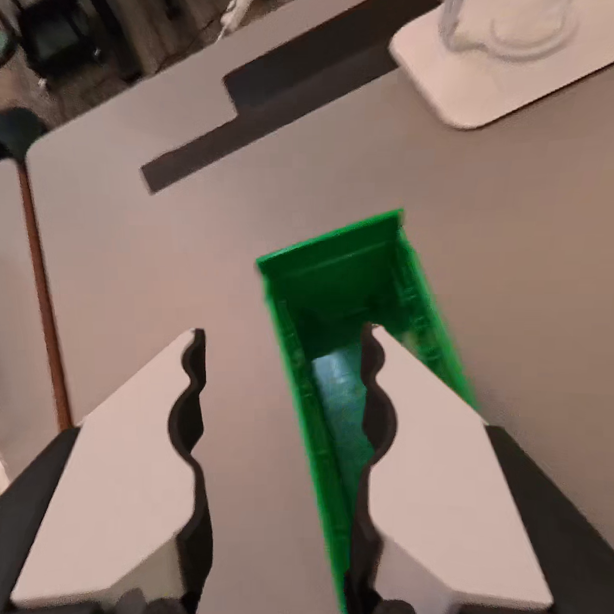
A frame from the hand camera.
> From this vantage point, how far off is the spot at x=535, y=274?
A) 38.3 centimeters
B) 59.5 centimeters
A
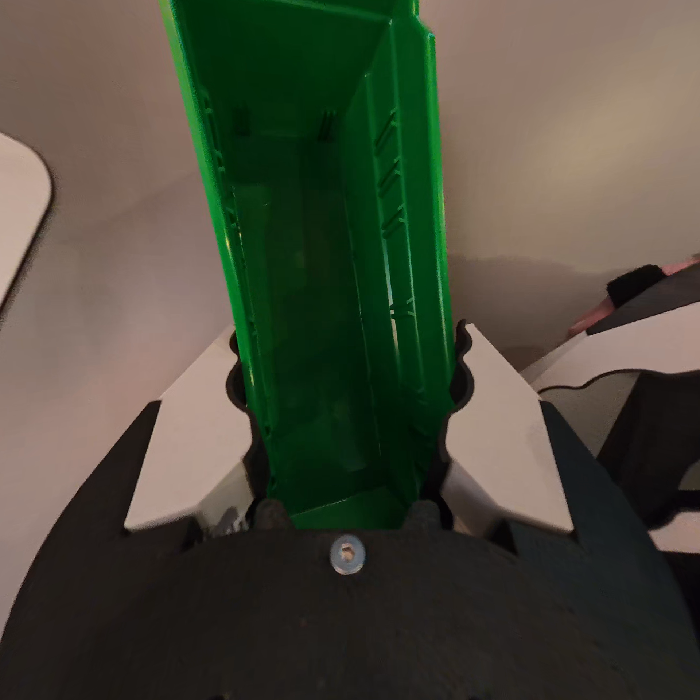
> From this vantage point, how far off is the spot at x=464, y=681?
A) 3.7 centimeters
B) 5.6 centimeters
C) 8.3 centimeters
A
